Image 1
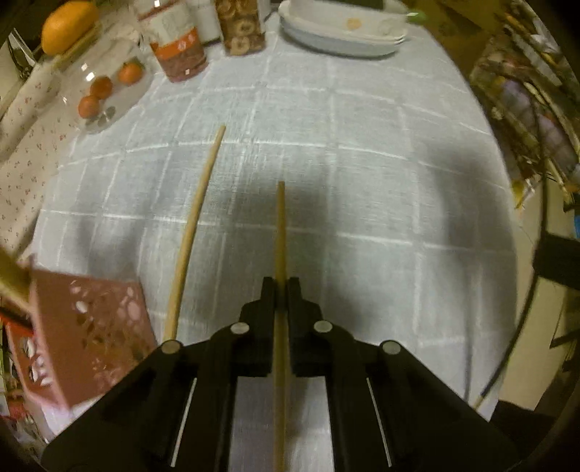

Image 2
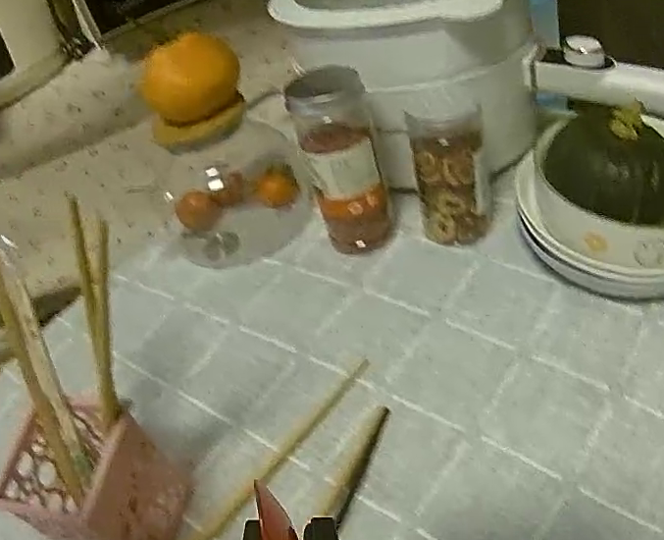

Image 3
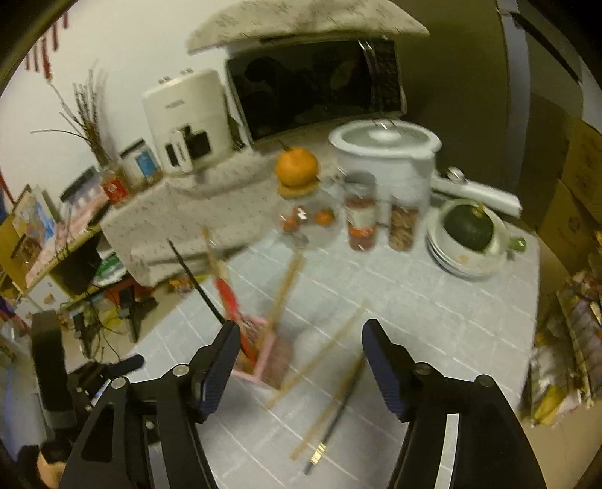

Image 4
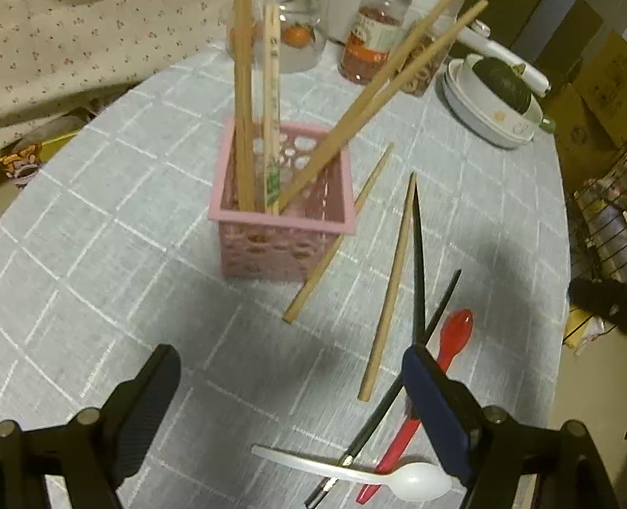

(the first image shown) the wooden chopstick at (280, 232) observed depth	14cm
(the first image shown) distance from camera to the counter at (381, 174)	15cm
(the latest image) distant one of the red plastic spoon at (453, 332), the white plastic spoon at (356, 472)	the red plastic spoon
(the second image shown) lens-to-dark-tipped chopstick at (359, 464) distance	35cm
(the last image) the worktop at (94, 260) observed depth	22cm
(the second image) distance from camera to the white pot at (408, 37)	42cm
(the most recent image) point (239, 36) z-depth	15cm
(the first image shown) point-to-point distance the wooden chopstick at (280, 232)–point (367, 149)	10cm
